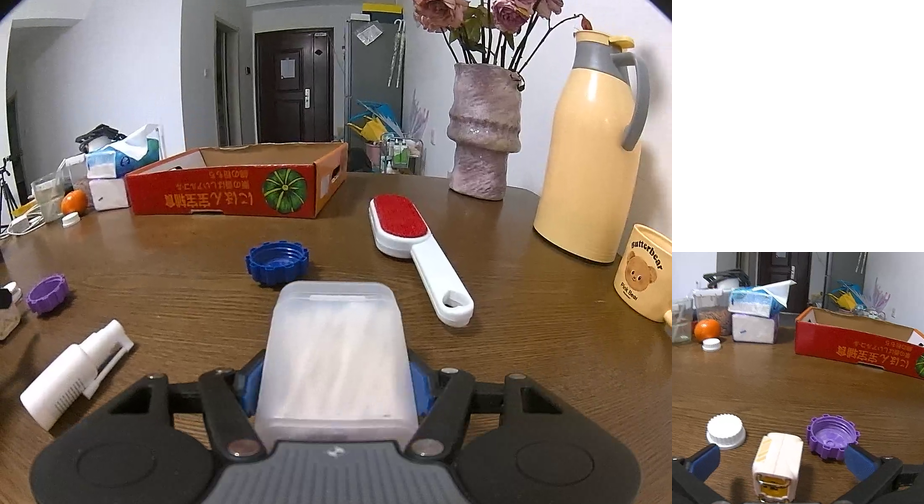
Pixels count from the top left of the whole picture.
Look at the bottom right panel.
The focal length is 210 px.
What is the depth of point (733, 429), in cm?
20.8
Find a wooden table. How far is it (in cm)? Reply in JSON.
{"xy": [756, 390], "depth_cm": 30.4}
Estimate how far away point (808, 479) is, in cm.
18.0
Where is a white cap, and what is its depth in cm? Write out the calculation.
Position in the image: (726, 432)
Edge pixels: (706, 431), (746, 431)
Span in the image = 746 - 706 = 40 px
Real span ≈ 4.2 cm
Distance from the camera = focal length · real span / span in the image = 210 · 4.2 / 40 = 22.1 cm
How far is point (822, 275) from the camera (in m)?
4.10
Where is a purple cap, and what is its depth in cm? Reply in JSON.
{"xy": [833, 437], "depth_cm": 21.5}
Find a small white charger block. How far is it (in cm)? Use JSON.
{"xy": [778, 466], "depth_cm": 14.2}
